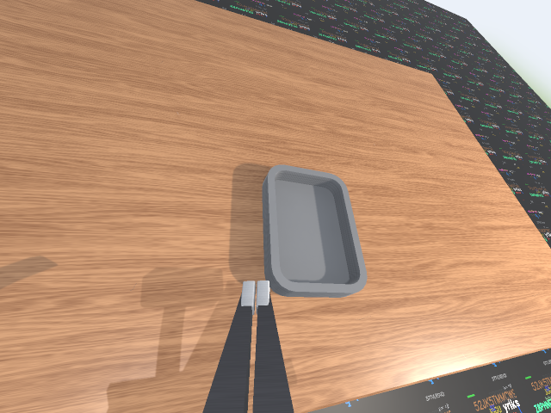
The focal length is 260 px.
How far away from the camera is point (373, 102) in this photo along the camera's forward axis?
47.2 cm

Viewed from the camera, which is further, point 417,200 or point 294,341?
point 417,200

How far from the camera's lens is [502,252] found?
376 mm

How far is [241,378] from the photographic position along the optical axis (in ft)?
0.325

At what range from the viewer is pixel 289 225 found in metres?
0.273

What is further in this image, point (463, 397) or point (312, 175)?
point (463, 397)

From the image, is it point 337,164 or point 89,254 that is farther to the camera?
point 337,164

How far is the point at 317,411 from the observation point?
2.695ft

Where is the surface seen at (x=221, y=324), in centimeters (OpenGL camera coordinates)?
(-4.4, -9.6, -20.8)

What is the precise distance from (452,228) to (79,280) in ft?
1.432

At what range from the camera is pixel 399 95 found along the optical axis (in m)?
0.523

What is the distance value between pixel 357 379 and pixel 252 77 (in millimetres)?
398

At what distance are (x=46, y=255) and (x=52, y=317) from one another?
4.7cm

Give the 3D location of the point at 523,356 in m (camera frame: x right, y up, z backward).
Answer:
(1.166, -0.708, -1.206)

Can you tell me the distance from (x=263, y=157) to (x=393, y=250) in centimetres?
19.4

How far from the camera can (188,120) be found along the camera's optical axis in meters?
0.304

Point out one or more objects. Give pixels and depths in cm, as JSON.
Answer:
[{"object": "tray", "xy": [310, 235], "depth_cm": 27.6}]

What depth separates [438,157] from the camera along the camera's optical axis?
451 millimetres
